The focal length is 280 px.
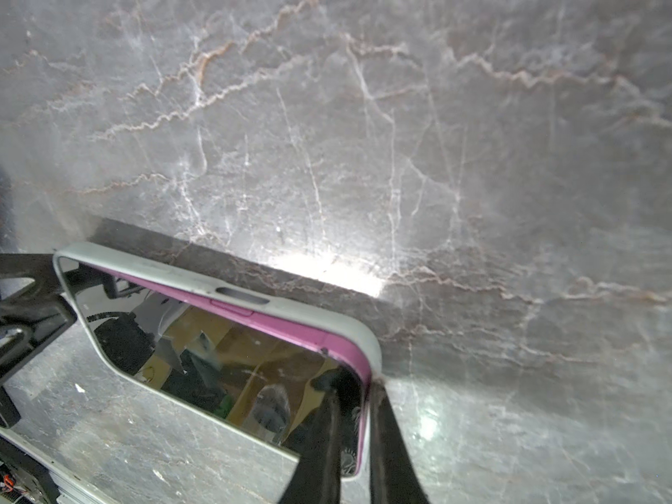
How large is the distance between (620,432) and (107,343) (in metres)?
0.210

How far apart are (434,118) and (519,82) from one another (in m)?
0.018

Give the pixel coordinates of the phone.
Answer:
(203,349)

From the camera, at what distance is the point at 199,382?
130mm

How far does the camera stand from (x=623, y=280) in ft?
0.208

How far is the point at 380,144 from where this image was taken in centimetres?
7.4

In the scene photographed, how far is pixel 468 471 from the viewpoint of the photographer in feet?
0.350

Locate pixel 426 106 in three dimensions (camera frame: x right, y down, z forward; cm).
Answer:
(2.2, -3.3, 6.6)

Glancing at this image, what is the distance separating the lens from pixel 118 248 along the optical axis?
0.455 ft

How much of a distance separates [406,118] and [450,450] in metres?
0.110

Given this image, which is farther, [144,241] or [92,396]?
[92,396]

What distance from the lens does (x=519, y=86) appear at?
0.189 feet

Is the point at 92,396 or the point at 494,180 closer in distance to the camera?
the point at 494,180

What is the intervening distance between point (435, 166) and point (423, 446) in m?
0.100

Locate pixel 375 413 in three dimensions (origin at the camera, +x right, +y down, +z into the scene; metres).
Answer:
(0.012, 0.043, 0.082)

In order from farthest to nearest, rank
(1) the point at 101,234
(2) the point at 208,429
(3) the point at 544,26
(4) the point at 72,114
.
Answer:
(2) the point at 208,429, (1) the point at 101,234, (4) the point at 72,114, (3) the point at 544,26

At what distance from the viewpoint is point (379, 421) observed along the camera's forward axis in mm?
79

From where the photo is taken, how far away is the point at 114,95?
10.4 cm
